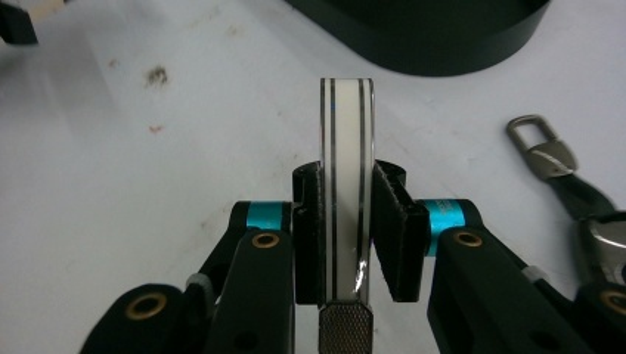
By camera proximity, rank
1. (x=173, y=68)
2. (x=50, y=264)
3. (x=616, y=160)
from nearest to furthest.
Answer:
(x=616, y=160) < (x=50, y=264) < (x=173, y=68)

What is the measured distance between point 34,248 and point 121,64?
0.161 metres

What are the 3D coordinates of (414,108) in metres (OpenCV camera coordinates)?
(0.065, -0.044, 0.206)

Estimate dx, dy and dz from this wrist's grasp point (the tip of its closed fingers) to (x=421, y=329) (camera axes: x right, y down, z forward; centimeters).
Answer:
(4.2, 6.5, 3.6)

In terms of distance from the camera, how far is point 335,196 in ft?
0.305

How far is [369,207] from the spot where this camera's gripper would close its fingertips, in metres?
0.021

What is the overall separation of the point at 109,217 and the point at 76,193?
38 mm

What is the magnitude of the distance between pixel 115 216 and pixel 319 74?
0.167m

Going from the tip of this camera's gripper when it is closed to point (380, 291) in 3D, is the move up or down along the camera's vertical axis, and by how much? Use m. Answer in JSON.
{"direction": "down", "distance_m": 0.050}

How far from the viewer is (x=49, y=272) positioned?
0.193 m

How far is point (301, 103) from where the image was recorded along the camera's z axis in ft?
0.730

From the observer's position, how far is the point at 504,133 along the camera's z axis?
7.43 inches

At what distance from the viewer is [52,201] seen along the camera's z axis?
218 millimetres

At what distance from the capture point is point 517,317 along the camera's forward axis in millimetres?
48

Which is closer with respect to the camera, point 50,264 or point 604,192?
point 604,192

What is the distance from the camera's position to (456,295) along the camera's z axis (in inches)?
2.36

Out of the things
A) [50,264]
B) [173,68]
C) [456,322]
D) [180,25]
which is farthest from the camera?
[180,25]

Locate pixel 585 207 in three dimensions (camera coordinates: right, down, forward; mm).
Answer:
(130, 15, 152)

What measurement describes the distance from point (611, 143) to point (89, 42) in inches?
16.11

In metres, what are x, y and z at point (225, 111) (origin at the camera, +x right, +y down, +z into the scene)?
(-0.063, -0.047, 0.231)

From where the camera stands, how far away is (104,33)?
0.990 feet

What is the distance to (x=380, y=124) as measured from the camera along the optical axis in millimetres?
205

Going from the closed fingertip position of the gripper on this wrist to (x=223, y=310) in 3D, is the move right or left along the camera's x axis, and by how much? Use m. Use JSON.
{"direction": "left", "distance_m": 0.023}

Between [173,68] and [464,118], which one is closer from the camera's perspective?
[464,118]

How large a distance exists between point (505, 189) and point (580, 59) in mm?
111

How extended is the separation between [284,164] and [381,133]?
6.4cm

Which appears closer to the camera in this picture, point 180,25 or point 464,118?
point 464,118
